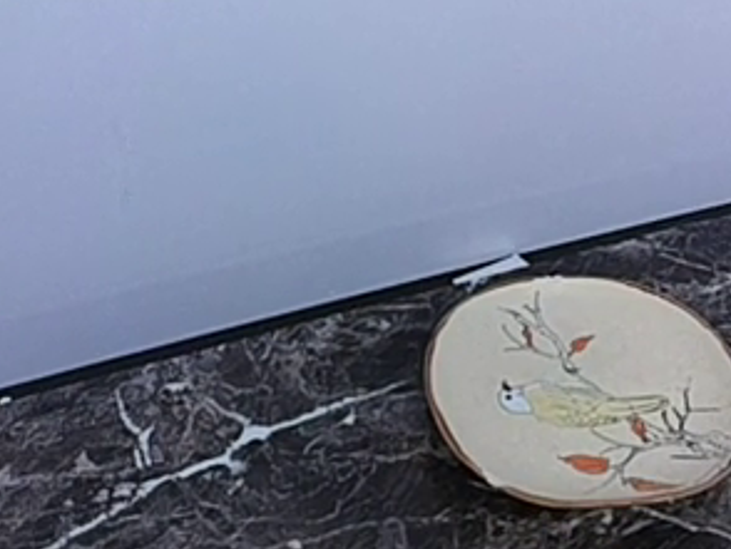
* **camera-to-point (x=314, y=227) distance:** 582 millimetres
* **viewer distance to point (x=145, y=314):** 568 millimetres
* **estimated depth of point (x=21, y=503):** 458 millimetres
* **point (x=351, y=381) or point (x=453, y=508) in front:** Point (x=453, y=508)
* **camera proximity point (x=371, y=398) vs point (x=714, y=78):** Point (x=371, y=398)
